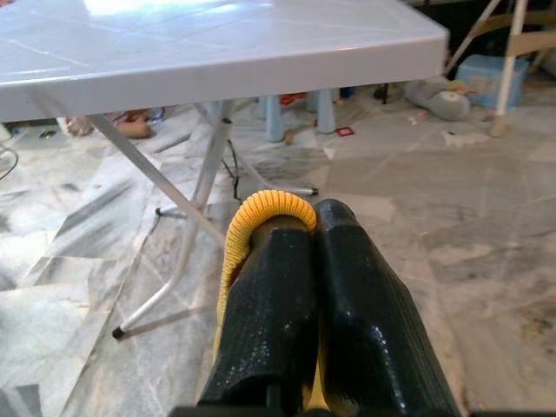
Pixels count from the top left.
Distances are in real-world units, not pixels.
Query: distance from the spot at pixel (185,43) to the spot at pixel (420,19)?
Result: 0.287 m
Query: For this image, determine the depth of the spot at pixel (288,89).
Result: 0.399 m
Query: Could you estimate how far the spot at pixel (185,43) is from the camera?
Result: 0.438 m
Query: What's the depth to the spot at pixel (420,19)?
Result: 0.421 m
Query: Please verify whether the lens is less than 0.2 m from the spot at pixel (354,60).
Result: no
